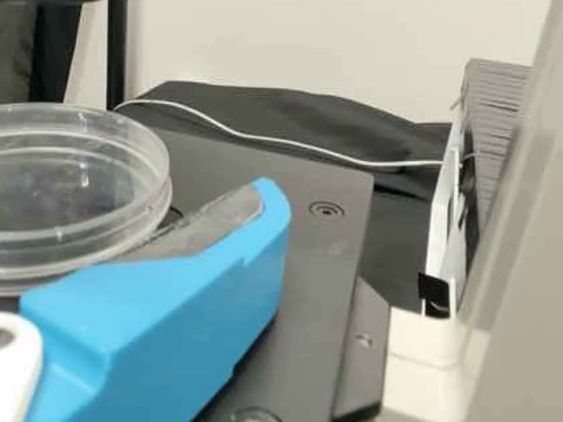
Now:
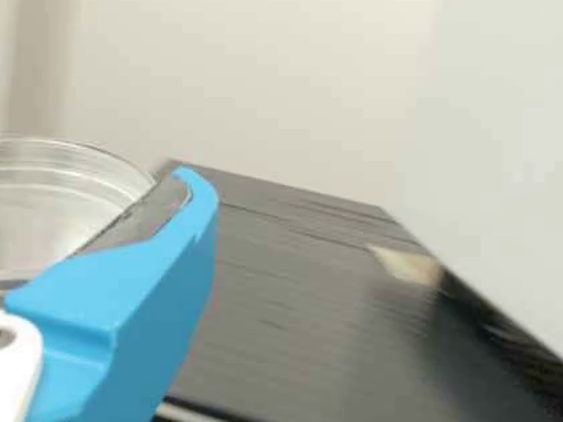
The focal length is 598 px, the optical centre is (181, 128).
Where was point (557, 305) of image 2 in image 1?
out of view
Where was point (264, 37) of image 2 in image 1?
out of view
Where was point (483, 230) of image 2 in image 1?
out of view
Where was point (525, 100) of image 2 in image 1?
out of view
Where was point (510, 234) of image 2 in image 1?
out of view
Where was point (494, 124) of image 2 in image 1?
out of view
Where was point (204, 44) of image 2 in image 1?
out of view
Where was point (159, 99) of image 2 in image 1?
out of view
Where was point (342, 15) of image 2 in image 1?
out of view
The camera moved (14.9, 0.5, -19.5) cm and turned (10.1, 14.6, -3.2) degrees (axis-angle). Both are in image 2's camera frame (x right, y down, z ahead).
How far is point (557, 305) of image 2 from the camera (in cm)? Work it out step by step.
Same point in image 1: out of view, so can't triangulate
Depth by eye: about 35.3 cm
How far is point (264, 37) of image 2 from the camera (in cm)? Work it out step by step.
Same point in image 1: out of view, so can't triangulate
Depth by eye: about 105.3 cm
